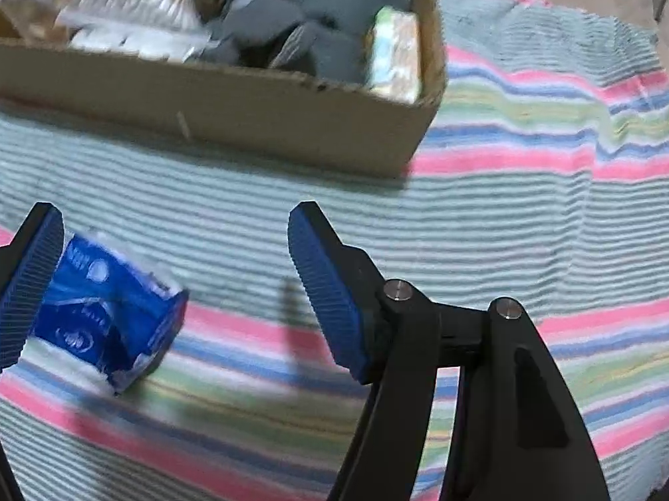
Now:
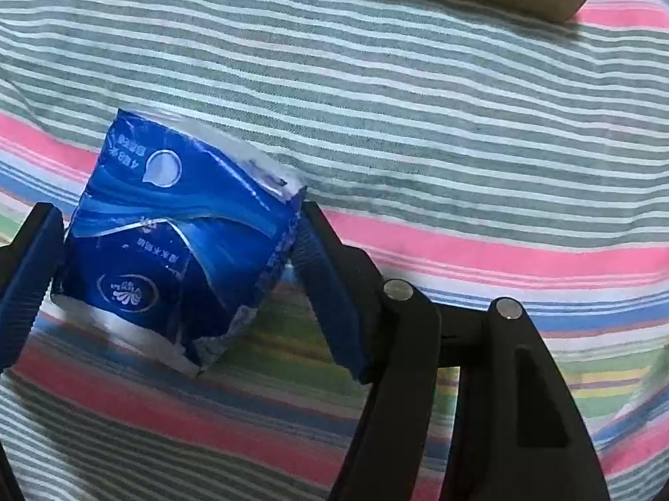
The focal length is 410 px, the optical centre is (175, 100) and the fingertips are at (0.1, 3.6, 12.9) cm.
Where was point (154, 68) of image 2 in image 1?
[90, 209]
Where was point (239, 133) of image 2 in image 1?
[137, 254]
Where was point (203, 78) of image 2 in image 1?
[118, 219]
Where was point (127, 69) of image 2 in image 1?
[74, 208]
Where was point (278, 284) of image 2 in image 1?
[163, 347]
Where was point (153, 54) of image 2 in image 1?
[90, 201]
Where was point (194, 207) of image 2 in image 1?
[116, 294]
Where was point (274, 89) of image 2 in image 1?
[160, 229]
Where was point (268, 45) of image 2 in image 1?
[159, 201]
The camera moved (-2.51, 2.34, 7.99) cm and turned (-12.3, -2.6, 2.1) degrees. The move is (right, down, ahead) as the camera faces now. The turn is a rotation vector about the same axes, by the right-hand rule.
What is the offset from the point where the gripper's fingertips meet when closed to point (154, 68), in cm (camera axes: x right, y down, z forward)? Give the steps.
Match in image 1: (90, 209)
Lens distortion: too large to triangulate
Depth ≈ 13.0 cm
Right of the camera = (x - centre x) × depth / focal length = (154 - 175) × 13.0 / 410 = -0.7 cm
Down from the camera = (y - centre y) × depth / focal length = (68 - 100) × 13.0 / 410 = -1.0 cm
Offset = (right, down, depth) - fingertips = (-0.7, -1.0, 13.0) - (0.1, 3.6, 12.9) = (-0.8, -4.6, 0.1) cm
Would the fingertips close on that exact spot? no
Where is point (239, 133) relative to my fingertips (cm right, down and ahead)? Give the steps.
Match in image 1: (137, 254)
Lens distortion: small
Without the rotation = (137, 254) rotated by (12.3, 2.6, -2.1) degrees = (161, 160)
Disparity in x = 161 - 239 = -78 px
Pixels from centre = 161 - 175 = -14 px
Depth = (focal length × move right - pixels from centre × move ahead) / disparity = (410 × (-2.51) - (-14) × 7.99) / (-78) = (-1029.1 - (-111.86)) / (-78) = -917.24 / (-78) = 11.8 cm
Right of the camera = (x - centre x) × depth / focal length = (239 - 175) × 11.8 / 410 = 1.8 cm
Down from the camera = (y - centre y) × depth / focal length = (133 - 100) × 11.8 / 410 = 0.9 cm
Offset = (right, down, depth) - fingertips = (1.8, 0.9, 11.8) - (0.1, 3.6, 12.9) = (1.7, -2.7, -1.1) cm
Would the fingertips close on that exact spot? no
